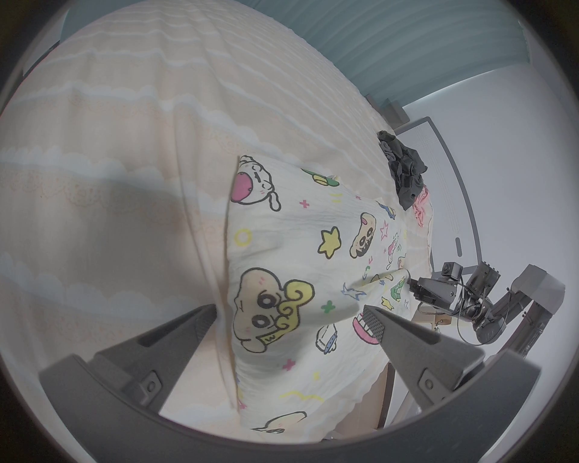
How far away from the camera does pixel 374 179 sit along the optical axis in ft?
1.169

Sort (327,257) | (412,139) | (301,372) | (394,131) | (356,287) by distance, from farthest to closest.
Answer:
(394,131) > (412,139) > (356,287) > (327,257) > (301,372)

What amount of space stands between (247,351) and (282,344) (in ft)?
0.060

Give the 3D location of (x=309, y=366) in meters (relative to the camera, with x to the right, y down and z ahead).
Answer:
(0.012, 0.079, 0.073)

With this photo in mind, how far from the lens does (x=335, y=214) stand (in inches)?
4.83

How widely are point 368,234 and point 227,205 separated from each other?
0.121m

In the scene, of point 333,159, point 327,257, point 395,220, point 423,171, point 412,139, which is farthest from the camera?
point 412,139

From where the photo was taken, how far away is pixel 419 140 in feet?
3.604

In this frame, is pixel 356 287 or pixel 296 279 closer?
pixel 296 279

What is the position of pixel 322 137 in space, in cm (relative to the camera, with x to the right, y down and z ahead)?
(5.4, -15.3, 22.8)

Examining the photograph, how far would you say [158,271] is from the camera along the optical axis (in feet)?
0.233

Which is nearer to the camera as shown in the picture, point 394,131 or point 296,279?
point 296,279

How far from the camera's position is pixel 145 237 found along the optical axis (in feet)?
0.228

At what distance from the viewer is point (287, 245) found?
3.38 inches

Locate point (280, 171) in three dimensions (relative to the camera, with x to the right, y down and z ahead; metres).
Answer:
(-0.007, -0.045, 0.113)

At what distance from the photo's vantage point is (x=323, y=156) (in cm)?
21.1

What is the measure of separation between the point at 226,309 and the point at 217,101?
0.181m

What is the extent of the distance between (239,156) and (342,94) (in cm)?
60.9

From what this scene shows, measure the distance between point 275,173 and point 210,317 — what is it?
105mm

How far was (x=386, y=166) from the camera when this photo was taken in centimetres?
52.1

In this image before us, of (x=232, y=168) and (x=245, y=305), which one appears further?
(x=232, y=168)

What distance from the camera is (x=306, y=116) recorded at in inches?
8.52

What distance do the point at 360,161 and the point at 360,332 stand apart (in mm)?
332
